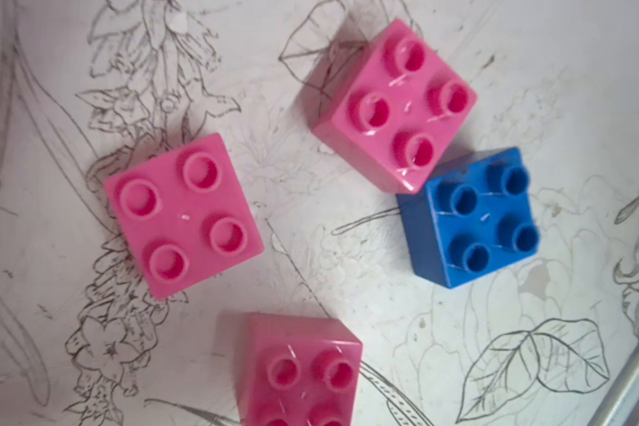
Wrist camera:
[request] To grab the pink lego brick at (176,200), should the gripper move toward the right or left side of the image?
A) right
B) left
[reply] B)
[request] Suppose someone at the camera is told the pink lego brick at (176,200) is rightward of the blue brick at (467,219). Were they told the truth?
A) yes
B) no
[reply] B)
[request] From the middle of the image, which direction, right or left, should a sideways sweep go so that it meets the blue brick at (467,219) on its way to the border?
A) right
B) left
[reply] A)
